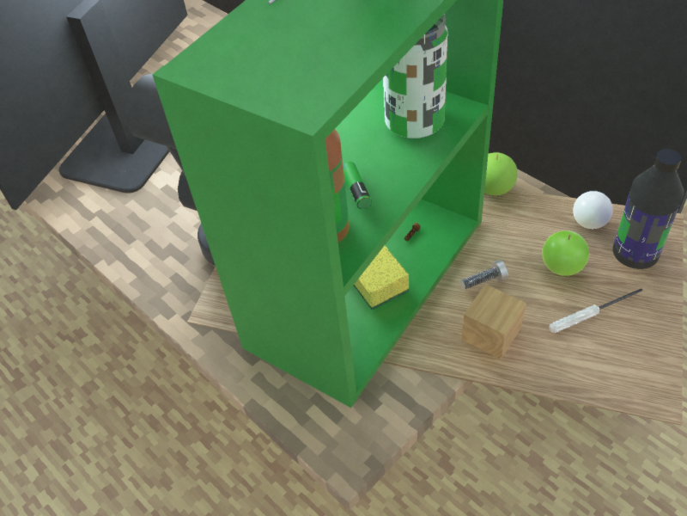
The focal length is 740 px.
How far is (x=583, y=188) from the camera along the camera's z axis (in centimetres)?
151.4

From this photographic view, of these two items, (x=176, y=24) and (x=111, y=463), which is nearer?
(x=176, y=24)

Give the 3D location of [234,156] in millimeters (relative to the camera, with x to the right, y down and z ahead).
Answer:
(-103, -96, 700)

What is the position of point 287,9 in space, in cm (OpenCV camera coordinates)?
(-5.6, -24.7, 73.6)

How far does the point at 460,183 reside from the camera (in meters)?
1.097

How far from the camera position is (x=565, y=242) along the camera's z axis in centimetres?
103.8

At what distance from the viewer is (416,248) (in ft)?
3.636

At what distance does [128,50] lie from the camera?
1.271 m

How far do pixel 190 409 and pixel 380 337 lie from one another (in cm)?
100.8

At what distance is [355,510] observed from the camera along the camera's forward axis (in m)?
1.678

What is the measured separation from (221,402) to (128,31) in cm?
97.9

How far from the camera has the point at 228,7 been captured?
6.850ft

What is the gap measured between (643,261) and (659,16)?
1.336 ft

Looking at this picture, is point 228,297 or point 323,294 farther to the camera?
point 228,297

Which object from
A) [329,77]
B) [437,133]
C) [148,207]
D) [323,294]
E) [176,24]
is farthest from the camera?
[176,24]

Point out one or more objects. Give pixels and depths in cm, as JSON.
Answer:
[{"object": "bottle", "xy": [649, 212], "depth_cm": 98.6}, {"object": "bolt", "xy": [486, 275], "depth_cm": 105.9}, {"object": "jar", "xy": [418, 86], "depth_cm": 86.4}, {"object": "block", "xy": [493, 321], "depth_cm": 96.2}]

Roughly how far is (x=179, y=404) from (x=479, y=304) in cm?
113.2

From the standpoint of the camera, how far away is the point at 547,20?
52.23 inches
